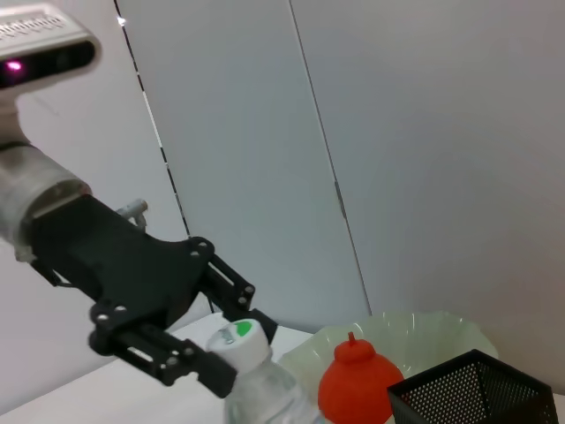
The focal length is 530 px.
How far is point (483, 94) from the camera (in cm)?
46.6
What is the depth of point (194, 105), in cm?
83.2
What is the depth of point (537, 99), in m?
0.432
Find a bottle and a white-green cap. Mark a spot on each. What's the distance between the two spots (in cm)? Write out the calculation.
Bottle: at (266, 395), depth ≈ 36.6 cm
White-green cap: at (240, 344), depth ≈ 35.2 cm
Gap in the image plane ≈ 4.1 cm
Depth gap = 36.6 - 35.2 = 1.4 cm
Total distance = sqrt(gap in the image plane^2 + depth gap^2) = sqrt(4.1^2 + 1.4^2) = 4.3 cm
